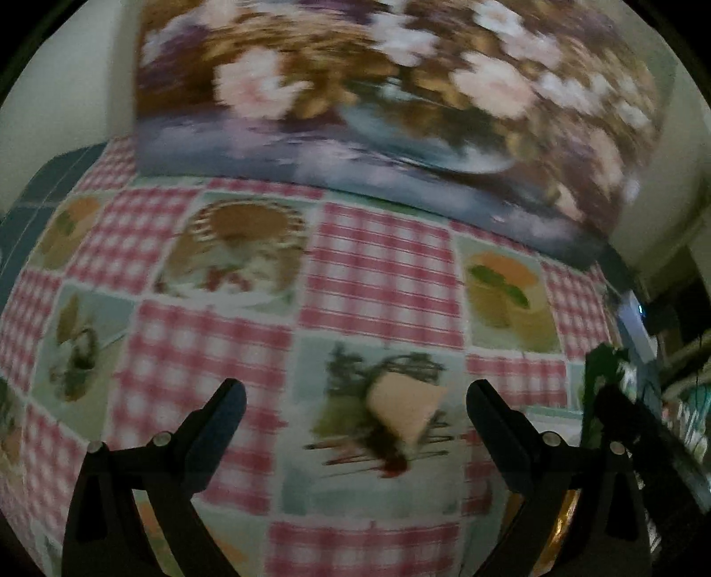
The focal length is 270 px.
Of the spot at pixel x=426, y=264 and the spot at pixel x=358, y=309, which lies nearer to the camera?
=> Checking the spot at pixel x=426, y=264 against the spot at pixel x=358, y=309, the one with less depth is the spot at pixel x=358, y=309.
Tell me the distance from the viewpoint to the checked tablecloth at x=378, y=275. (in centimeters)
=> Looking through the camera, the checked tablecloth at x=378, y=275 is about 20.6 cm away.
Which has the larger distance to the camera, the spot at pixel x=420, y=499 or the spot at pixel x=139, y=280?
=> Comparing the spot at pixel x=139, y=280 and the spot at pixel x=420, y=499, the more distant object is the spot at pixel x=139, y=280.
